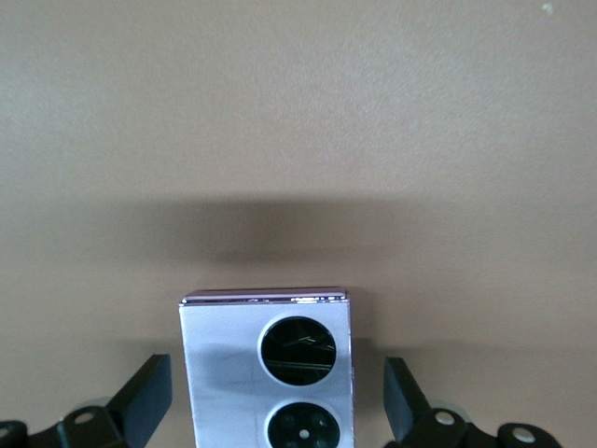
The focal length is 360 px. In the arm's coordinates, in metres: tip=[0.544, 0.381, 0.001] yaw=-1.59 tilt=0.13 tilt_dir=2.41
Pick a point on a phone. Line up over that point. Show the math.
Phone: at (268, 359)
Spot straight below the gripper: (278, 364)
Error right in the image ≈ -0.002 m
Error up in the image ≈ 0.012 m
Image right, in the arm's axes = (cos(yaw), sin(yaw)) = (cos(-1.59), sin(-1.59)) = (-0.019, -1.000)
Image up, in the arm's axes = (-sin(yaw), cos(yaw)) = (1.000, -0.019)
Move = error right * image right + error up * image up = -0.002 * (-0.019, -1.000) + 0.012 * (1.000, -0.019) = (0.012, 0.002) m
Goal = tip + move = (0.544, 0.381) + (0.012, 0.002) = (0.556, 0.383) m
Length of the move = sqrt(0.012^2 + 0.002^2) = 0.012 m
Lined up before moving (within 0.02 m)? 0.012 < 0.02, so yes
